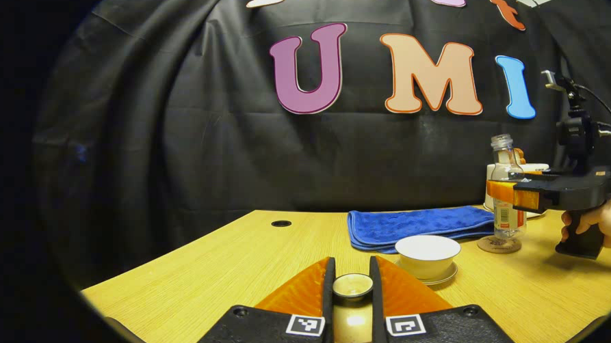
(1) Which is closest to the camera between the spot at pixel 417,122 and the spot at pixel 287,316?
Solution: spot at pixel 287,316
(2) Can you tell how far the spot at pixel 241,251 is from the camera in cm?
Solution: 38.0
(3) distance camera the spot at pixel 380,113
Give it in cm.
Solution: 58.9
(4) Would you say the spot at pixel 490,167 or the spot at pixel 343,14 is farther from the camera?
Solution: spot at pixel 343,14
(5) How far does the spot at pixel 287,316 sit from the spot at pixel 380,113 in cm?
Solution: 62.3
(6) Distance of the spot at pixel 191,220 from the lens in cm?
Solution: 64.4
